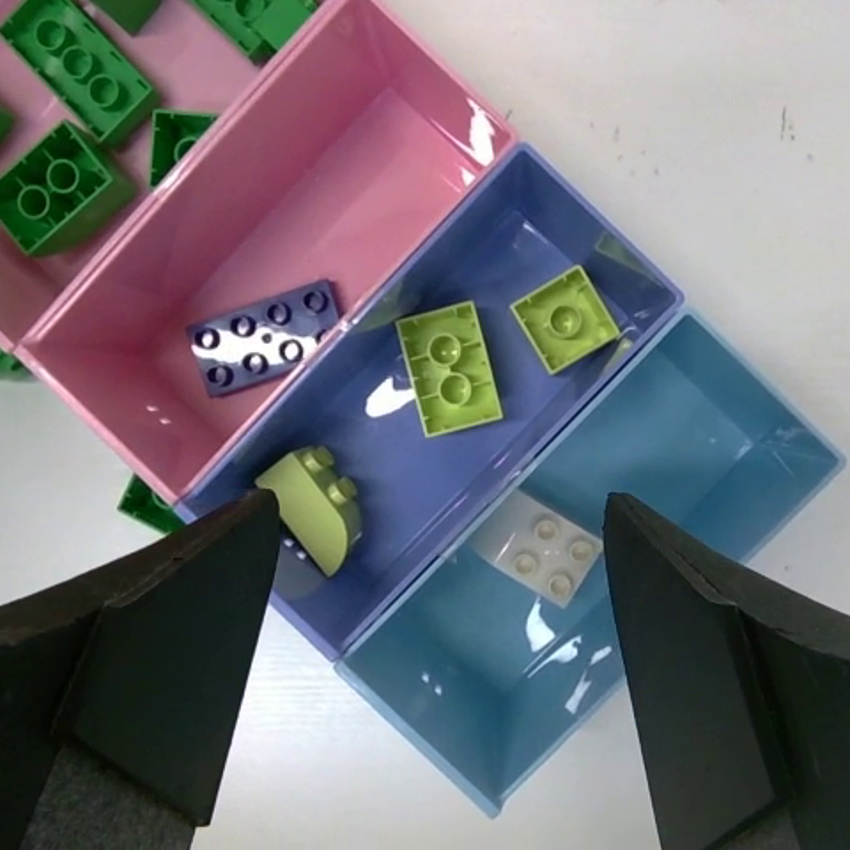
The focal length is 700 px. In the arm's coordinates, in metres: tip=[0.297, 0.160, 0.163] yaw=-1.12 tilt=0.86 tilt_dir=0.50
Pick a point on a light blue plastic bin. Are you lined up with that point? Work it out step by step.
Light blue plastic bin: at (482, 672)
Where the gripper would land if it went straight down: (476, 460)
Error right in the picture ≈ 0.002 m
Error up in the picture ≈ -0.089 m
Picture right, in the arm's axes = (cos(yaw), sin(yaw)) = (cos(-1.12), sin(-1.12)) = (0.436, -0.900)
Picture up, in the arm's axes = (-sin(yaw), cos(yaw)) = (0.900, 0.436)
Move = error right * picture right + error up * picture up = 0.002 * (0.436, -0.900) + (-0.089) * (0.900, 0.436) = (-0.079, -0.041) m
New position = tip + move = (0.297, 0.160) + (-0.079, -0.041) = (0.218, 0.119) m
Length of the move = sqrt((-0.079)^2 + (-0.041)^2) = 0.089 m
Lined up (within 0.02 m)? 0.089 >= 0.02, so no
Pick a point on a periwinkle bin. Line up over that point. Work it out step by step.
Periwinkle bin: at (523, 229)
Where the gripper would land if it went straight down: (476, 460)
Error right in the picture ≈ 0.019 m
Error up in the picture ≈ 0.095 m
Picture right, in the arm's axes = (cos(yaw), sin(yaw)) = (cos(-1.12), sin(-1.12)) = (0.436, -0.900)
Picture up, in the arm's axes = (-sin(yaw), cos(yaw)) = (0.900, 0.436)
Move = error right * picture right + error up * picture up = 0.019 * (0.436, -0.900) + 0.095 * (0.900, 0.436) = (0.094, 0.024) m
New position = tip + move = (0.297, 0.160) + (0.094, 0.024) = (0.391, 0.184) m
Length of the move = sqrt(0.094^2 + 0.024^2) = 0.097 m
Lined up before the move (within 0.02 m)? 0.097 >= 0.02, so no
